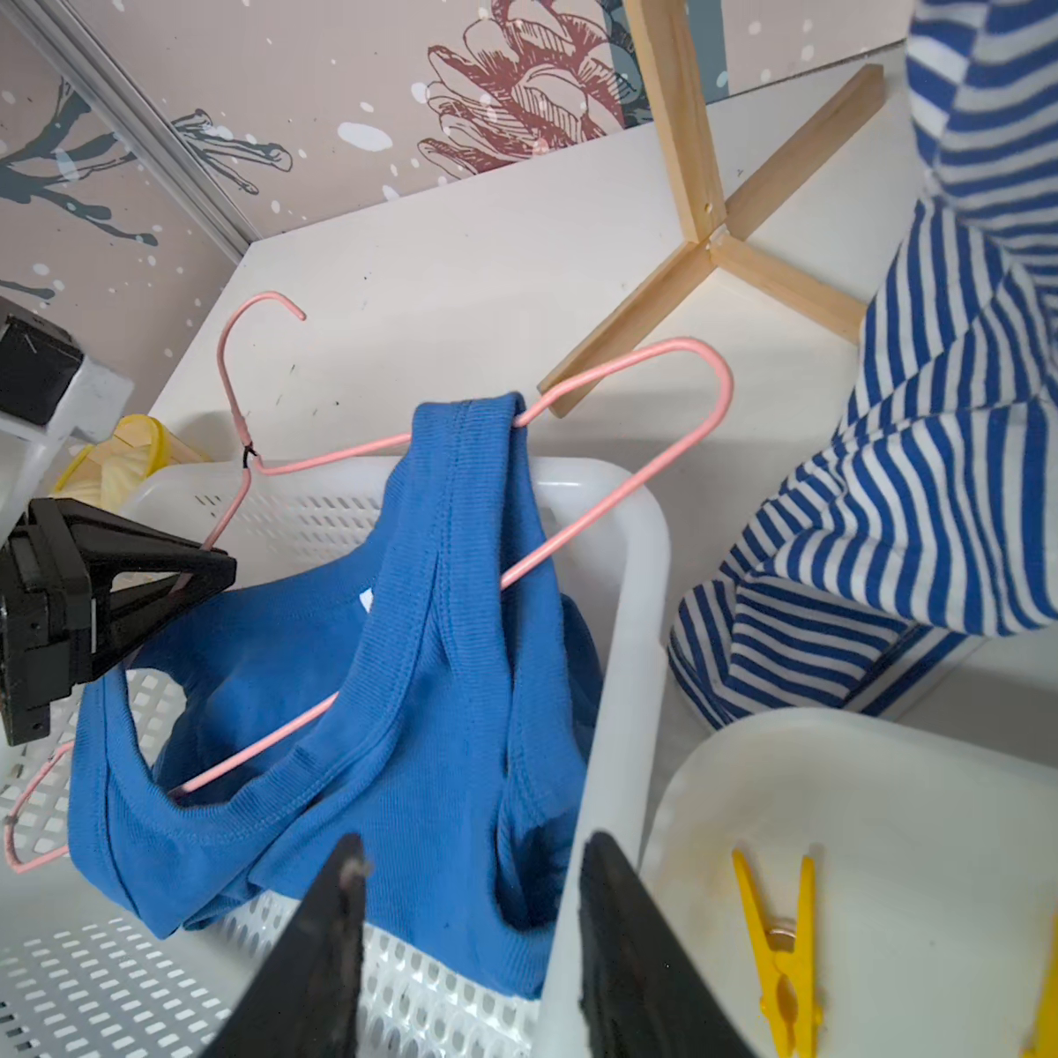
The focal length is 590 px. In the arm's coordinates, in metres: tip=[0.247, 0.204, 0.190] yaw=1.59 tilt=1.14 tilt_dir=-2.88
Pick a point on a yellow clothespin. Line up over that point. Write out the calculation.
Yellow clothespin: pixel (784, 960)
Where the gripper would land: (678, 925)
Offset right in the image ≈ 0.033 m
Offset up in the image ≈ -0.010 m
Image right, in the arm's axes = (cos(yaw), sin(yaw)) = (cos(1.59), sin(1.59)) = (-0.019, 1.000)
Image up, in the arm's axes = (-sin(yaw), cos(yaw)) = (-1.000, -0.019)
Move = offset right · image right + offset up · image up = 0.033 · (-0.019, 1.000) + (-0.010) · (-1.000, -0.019) = (0.009, 0.033) m
Goal = tip + move = (0.247, 0.204) + (0.009, 0.033) = (0.256, 0.237) m
Distance to move = √(0.009² + 0.033²) = 0.034 m
Already lined up (within 0.02 m)? 0.034 ≥ 0.02, so no
